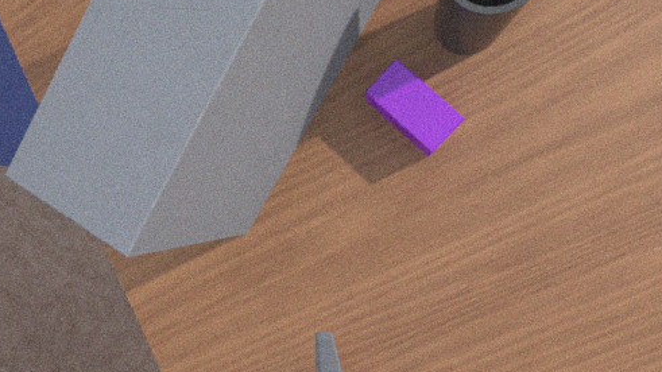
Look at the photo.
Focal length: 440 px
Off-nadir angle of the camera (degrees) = 7
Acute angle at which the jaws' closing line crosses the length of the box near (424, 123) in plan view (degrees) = 43
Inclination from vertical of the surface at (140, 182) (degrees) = 90
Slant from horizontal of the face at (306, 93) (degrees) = 90
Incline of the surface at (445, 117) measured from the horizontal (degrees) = 0
